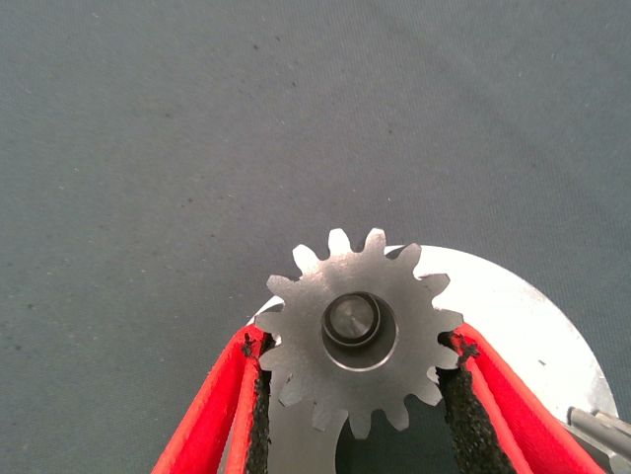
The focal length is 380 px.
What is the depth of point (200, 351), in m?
0.13
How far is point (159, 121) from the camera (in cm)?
13.3
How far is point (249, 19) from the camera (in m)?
0.14
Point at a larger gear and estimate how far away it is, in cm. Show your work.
Location: (358, 325)
Endpoints: (282, 306), (455, 364)
Apparent size = √((455 - 282)² + (364 - 306)²) = 182 px
Physical size ≈ 3.6 cm
Depth = focal length · physical size / apparent size = 380 · 3.6 / 182 = 7.5 cm
